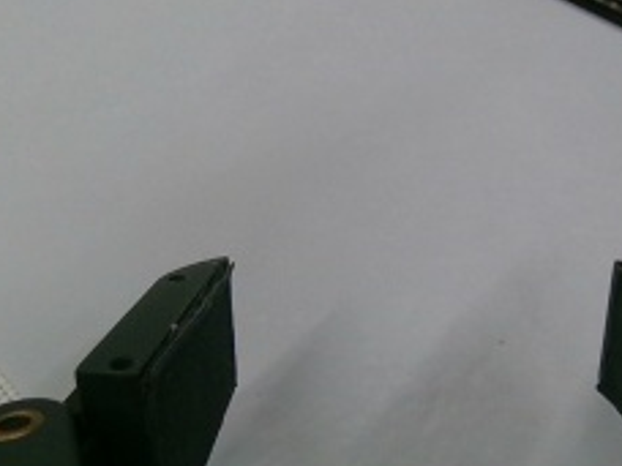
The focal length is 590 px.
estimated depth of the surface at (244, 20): 18.1 cm
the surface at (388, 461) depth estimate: 10.9 cm
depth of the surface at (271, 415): 11.6 cm
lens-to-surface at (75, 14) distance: 18.8 cm
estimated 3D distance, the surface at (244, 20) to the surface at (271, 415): 11.9 cm
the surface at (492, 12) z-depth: 17.7 cm
